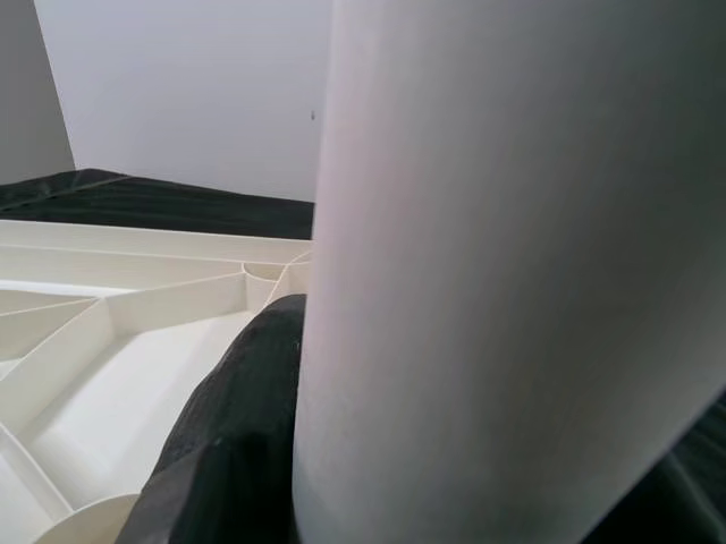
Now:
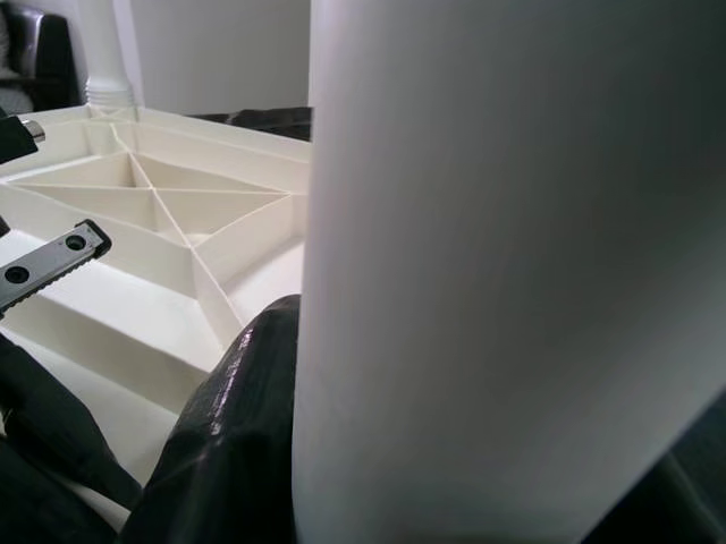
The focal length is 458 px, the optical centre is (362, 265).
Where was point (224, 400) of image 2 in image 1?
on the gripper
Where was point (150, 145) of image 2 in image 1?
out of view
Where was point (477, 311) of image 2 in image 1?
out of view
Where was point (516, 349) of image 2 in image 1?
out of view
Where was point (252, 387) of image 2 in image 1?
on the gripper
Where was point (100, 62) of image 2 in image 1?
out of view
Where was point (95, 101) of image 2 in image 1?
out of view
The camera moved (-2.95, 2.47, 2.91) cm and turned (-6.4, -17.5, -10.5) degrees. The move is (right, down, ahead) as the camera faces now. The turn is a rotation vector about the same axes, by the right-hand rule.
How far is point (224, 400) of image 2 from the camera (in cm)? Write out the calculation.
In image 1: it moves with the camera, so can't triangulate
Depth by eye: about 5.9 cm
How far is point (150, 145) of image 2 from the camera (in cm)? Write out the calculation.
In image 1: out of view, so can't triangulate
Depth by eye: about 42.0 cm
